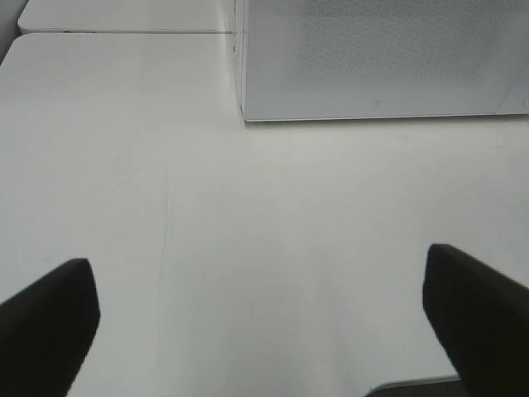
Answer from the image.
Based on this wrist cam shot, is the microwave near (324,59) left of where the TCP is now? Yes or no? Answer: no
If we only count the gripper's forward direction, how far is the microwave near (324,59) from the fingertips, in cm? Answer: 38.8 centimeters
